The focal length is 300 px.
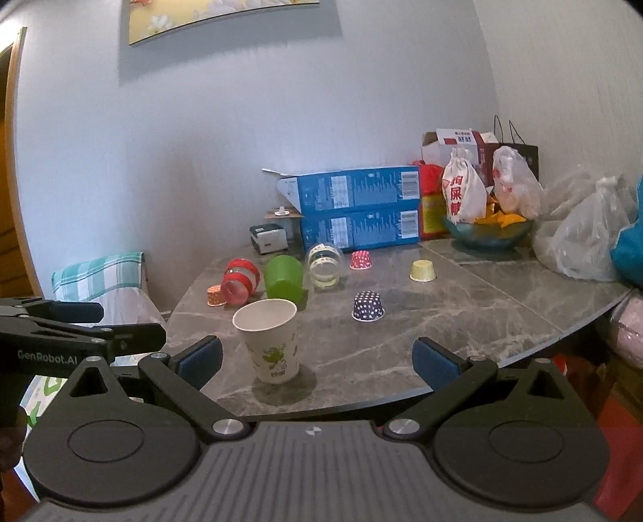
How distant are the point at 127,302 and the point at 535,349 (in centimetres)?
99.8

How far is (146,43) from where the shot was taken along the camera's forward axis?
0.677 meters

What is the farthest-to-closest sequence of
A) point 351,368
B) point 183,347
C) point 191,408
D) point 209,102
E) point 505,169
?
1. point 209,102
2. point 505,169
3. point 183,347
4. point 351,368
5. point 191,408

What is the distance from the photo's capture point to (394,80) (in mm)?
834

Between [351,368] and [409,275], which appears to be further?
[409,275]

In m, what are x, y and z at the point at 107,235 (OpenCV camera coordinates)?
(-0.742, -0.118, 0.864)

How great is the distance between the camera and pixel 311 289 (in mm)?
543

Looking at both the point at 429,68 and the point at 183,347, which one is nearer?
the point at 183,347

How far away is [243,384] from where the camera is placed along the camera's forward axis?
0.312 m

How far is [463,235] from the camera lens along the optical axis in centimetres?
59.8

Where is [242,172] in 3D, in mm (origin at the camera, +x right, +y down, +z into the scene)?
(-235, -299, 874)

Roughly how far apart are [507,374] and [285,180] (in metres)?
0.646

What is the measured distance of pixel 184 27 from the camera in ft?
2.215

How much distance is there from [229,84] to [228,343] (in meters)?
0.795

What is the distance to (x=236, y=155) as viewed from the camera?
85.5 centimetres

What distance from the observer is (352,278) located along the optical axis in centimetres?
57.1

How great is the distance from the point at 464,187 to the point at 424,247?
0.177 metres

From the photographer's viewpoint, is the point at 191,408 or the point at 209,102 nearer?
the point at 191,408

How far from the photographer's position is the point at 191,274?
94.9cm

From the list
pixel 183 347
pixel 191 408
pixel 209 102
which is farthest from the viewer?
pixel 209 102

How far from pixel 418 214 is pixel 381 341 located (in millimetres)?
456

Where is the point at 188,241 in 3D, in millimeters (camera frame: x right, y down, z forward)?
(-426, -91, 914)

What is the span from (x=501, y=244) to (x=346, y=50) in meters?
0.759
